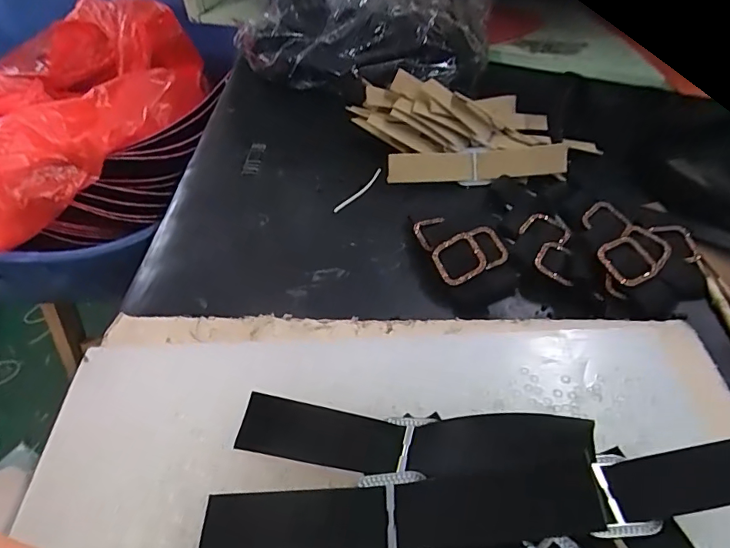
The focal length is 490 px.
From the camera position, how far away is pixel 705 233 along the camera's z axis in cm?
33.0

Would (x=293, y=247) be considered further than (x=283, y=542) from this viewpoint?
Yes

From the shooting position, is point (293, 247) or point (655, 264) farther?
point (293, 247)

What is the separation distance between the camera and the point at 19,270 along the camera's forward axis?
40.2 cm

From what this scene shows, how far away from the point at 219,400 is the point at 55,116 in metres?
0.38

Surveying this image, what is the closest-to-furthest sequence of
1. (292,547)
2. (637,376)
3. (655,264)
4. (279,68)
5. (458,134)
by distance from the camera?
(292,547), (637,376), (655,264), (458,134), (279,68)

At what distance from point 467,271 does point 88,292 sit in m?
0.31

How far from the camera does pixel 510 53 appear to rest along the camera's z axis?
1.764ft

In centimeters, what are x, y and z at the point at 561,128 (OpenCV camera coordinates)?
(16.4, -12.1, 40.9)

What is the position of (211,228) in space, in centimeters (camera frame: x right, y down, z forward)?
(-10.8, -3.2, 34.6)

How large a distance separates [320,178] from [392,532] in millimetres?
271

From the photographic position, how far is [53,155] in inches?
16.56

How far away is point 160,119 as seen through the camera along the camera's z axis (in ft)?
1.62

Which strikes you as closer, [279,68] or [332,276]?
[332,276]

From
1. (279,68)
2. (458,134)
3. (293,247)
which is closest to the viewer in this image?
(293,247)

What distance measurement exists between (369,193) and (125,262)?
0.684 ft

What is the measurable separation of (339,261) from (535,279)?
12.2 centimetres

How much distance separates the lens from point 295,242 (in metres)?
0.33

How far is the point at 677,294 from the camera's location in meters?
0.28

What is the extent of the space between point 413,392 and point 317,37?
1.187 ft

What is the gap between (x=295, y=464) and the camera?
0.579ft

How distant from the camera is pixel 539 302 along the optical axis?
0.976 ft

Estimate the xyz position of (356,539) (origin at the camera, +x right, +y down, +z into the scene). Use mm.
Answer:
(-3, 84, 156)
